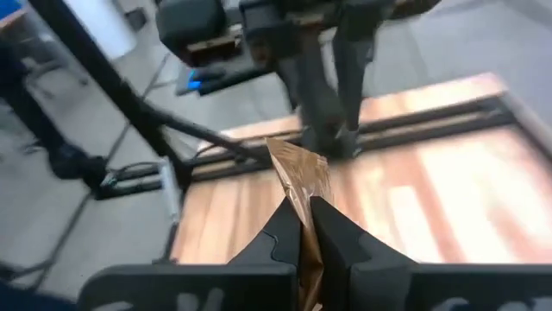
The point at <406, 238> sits 0.473m from the camera.
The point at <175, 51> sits 0.175m from the camera.
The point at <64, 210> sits 2.062m from the camera.
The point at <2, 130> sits 3.314m from the camera.
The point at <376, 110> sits 0.700m from the camera.
